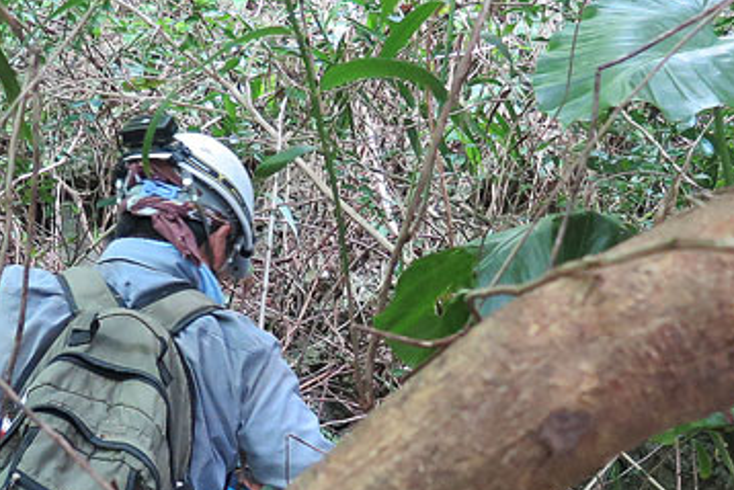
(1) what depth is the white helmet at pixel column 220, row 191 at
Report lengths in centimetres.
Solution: About 180.4 centimetres
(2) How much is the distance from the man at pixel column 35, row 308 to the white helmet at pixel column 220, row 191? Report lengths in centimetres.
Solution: About 31.9 centimetres
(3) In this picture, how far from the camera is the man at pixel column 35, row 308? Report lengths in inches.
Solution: About 63.8 inches
